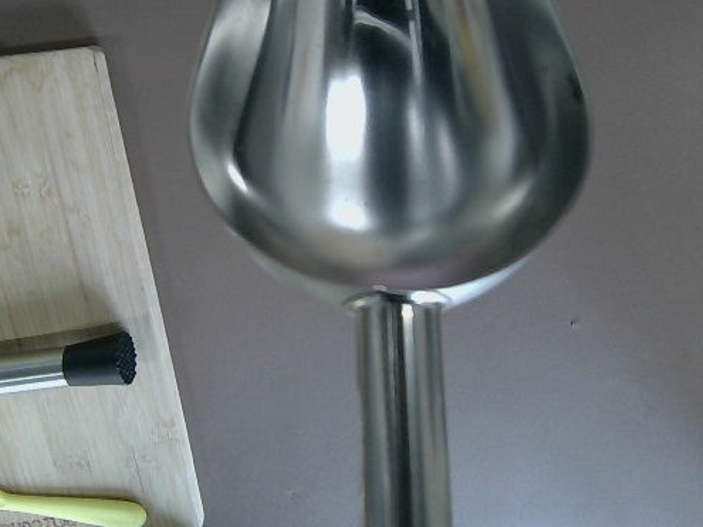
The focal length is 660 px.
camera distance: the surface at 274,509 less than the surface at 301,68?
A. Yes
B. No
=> B.
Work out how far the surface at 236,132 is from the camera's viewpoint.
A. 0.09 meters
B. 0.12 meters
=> B.
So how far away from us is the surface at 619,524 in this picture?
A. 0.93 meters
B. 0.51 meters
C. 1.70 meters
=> B.
